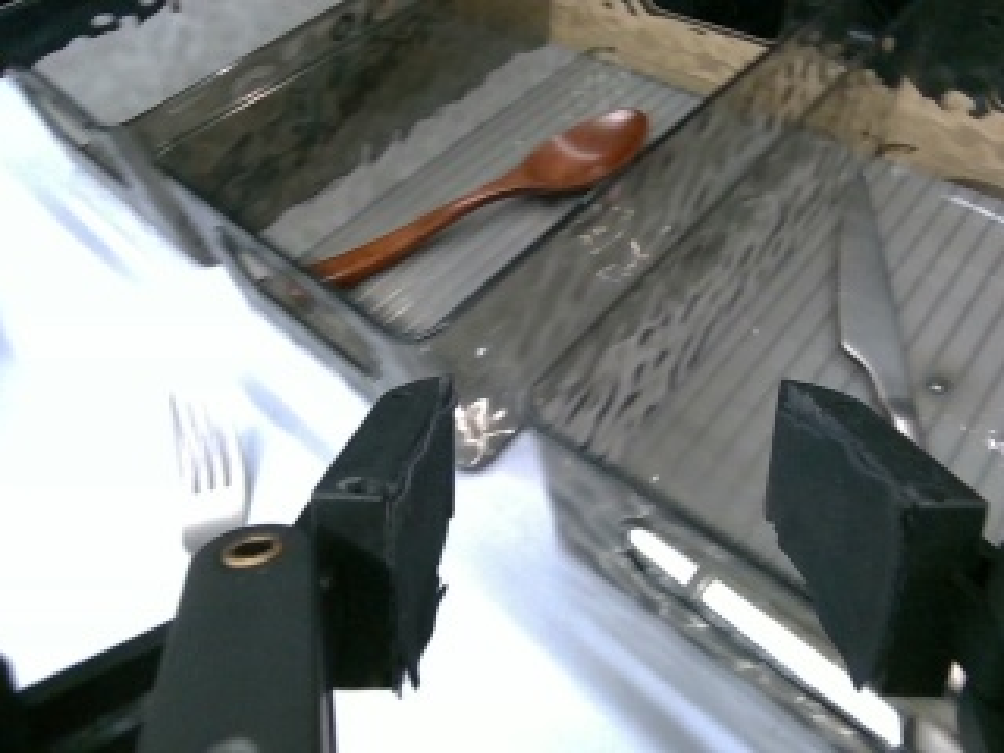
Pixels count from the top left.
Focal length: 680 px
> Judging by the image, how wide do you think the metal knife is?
Probably around 22 millimeters.
